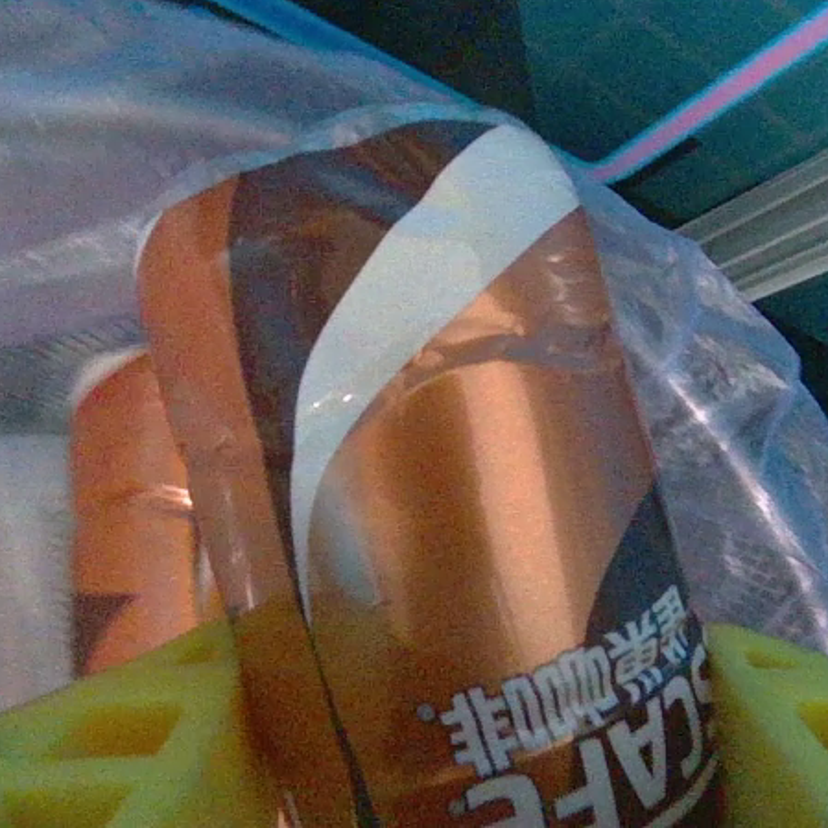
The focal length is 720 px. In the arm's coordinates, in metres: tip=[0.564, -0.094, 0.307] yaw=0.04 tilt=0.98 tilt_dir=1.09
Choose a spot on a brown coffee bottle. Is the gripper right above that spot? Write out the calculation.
Brown coffee bottle: at (458, 589)
Going straight down, the gripper lands at: (489, 660)
Gap right in the image: about -0.021 m
Gap up in the image: about 0.006 m
Image right, in the arm's axes = (cos(yaw), sin(yaw)) = (cos(0.04), sin(0.04)) = (0.999, 0.040)
Image up, in the arm's axes = (-sin(yaw), cos(yaw)) = (-0.040, 0.999)
Move = gap right * image right + gap up * image up = -0.021 * (0.999, 0.040) + 0.006 * (-0.040, 0.999) = (-0.021, 0.005) m
Goal = tip + move = (0.564, -0.094) + (-0.021, 0.005) = (0.543, -0.089) m
Length of the move = sqrt((-0.021)^2 + 0.005^2) = 0.022 m
Lined up (within 0.02 m)? 0.022 >= 0.02, so no
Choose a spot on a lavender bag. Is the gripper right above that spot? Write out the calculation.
Lavender bag: at (753, 441)
Going straight down, the gripper lands at: (489, 660)
Gap right in the image: about 0.068 m
Gap up in the image: about 0.040 m
Image right, in the arm's axes = (cos(yaw), sin(yaw)) = (cos(0.04), sin(0.04)) = (0.999, 0.040)
Image up, in the arm's axes = (-sin(yaw), cos(yaw)) = (-0.040, 0.999)
Move = gap right * image right + gap up * image up = 0.068 * (0.999, 0.040) + 0.040 * (-0.040, 0.999) = (0.066, 0.043) m
Goal = tip + move = (0.564, -0.094) + (0.066, 0.043) = (0.630, -0.051) m
Length of the move = sqrt(0.066^2 + 0.043^2) = 0.079 m
Lined up (within 0.02 m)? 0.079 >= 0.02, so no
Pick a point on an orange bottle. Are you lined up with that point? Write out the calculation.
Orange bottle: at (117, 496)
Going straight down, the gripper lands at: (489, 660)
Gap right in the image: about -0.039 m
Gap up in the image: about 0.025 m
Image right, in the arm's axes = (cos(yaw), sin(yaw)) = (cos(0.04), sin(0.04)) = (0.999, 0.040)
Image up, in the arm's axes = (-sin(yaw), cos(yaw)) = (-0.040, 0.999)
Move = gap right * image right + gap up * image up = -0.039 * (0.999, 0.040) + 0.025 * (-0.040, 0.999) = (-0.040, 0.023) m
Goal = tip + move = (0.564, -0.094) + (-0.040, 0.023) = (0.524, -0.071) m
Length of the move = sqrt((-0.040)^2 + 0.023^2) = 0.046 m
Lined up (within 0.02 m)? 0.046 >= 0.02, so no
